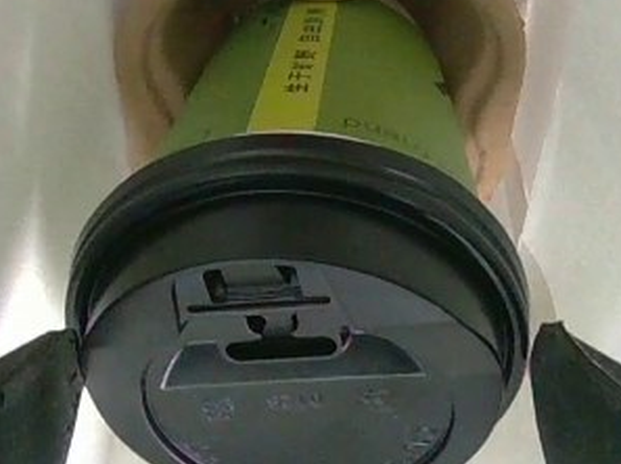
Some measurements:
In this image, the depth of the point at 262,195 is roughly 128 millimetres.
distance from the point at 354,446 to the point at 262,195 is roughly 49 millimetres
From the viewpoint of this photo, the point at 49,341 is 137 millimetres away.
